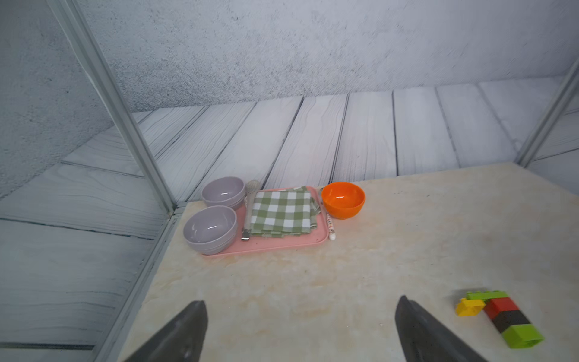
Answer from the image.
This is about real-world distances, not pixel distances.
The distance separating the point at column 517, row 205 and the point at column 424, row 185 is roughly 0.217 metres.
The range offset of the point at column 418, row 109 beyond the point at column 161, row 199 is 0.203 metres.
Along the camera's viewing axis, the point at column 279, row 277 is 0.402 metres out.
The range from the camera to the point at column 295, row 206 is 0.521 metres.
Of the point at column 531, row 249 and the point at column 424, row 185, the more remote from the camera is the point at column 424, row 185.
The point at column 517, row 205 sits 0.528 metres from the camera.
In the real scene, the point at column 418, row 109 and the point at column 279, row 277 are separated by 0.749 metres, point to point.
